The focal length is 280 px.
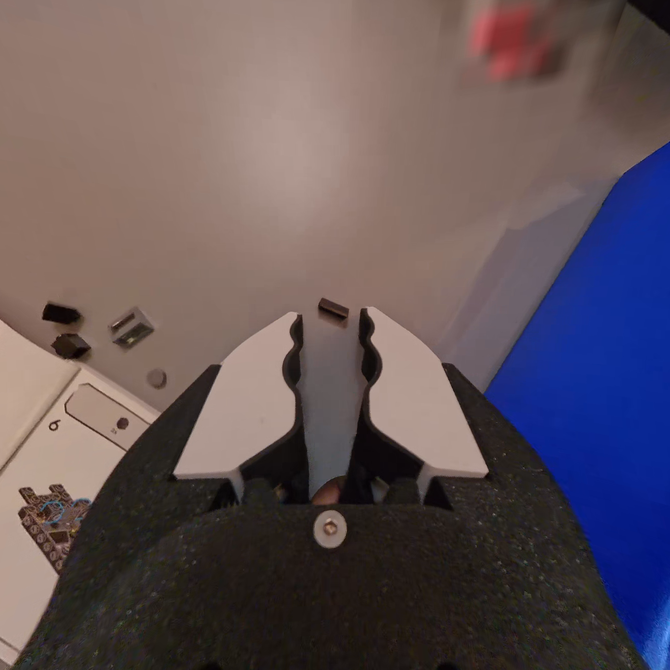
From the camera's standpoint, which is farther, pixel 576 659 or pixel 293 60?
pixel 293 60

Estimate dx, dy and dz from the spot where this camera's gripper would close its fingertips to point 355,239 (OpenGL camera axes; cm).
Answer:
(1.2, 4.2, -0.9)

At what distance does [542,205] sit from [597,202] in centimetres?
3.4

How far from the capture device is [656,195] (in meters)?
0.121

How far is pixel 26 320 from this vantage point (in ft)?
0.452

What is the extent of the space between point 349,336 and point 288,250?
0.057 m

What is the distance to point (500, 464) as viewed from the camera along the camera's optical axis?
64 millimetres

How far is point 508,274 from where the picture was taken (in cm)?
15.8

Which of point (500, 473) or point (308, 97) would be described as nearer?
point (500, 473)

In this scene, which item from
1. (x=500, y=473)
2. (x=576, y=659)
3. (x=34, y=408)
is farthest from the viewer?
(x=34, y=408)

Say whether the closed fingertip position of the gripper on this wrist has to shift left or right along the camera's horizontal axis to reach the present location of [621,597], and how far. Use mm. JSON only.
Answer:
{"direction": "right", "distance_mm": 59}

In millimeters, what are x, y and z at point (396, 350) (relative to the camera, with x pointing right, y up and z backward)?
(22, -6, -99)

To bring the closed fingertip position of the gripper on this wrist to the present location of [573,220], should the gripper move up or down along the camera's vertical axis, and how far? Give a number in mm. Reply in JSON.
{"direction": "up", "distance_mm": 57}

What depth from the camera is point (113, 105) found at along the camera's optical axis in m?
0.144

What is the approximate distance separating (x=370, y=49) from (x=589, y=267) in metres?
0.163

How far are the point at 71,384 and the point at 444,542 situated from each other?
172 mm

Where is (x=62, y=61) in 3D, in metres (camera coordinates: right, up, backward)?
(-0.138, 0.139, -0.143)

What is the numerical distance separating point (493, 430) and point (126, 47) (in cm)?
23.9

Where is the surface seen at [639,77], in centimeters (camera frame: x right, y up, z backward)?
(18.1, 15.3, -16.7)

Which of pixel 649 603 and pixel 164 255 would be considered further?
pixel 164 255

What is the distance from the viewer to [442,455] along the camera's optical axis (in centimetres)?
6.5

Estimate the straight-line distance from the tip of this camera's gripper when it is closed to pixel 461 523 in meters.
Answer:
0.106

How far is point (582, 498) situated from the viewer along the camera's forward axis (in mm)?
75

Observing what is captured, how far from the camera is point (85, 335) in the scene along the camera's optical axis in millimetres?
141

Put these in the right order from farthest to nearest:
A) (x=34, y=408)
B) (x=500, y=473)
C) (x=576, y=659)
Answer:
(x=34, y=408), (x=500, y=473), (x=576, y=659)

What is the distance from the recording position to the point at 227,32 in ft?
0.490

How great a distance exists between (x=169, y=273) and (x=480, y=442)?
0.153 meters
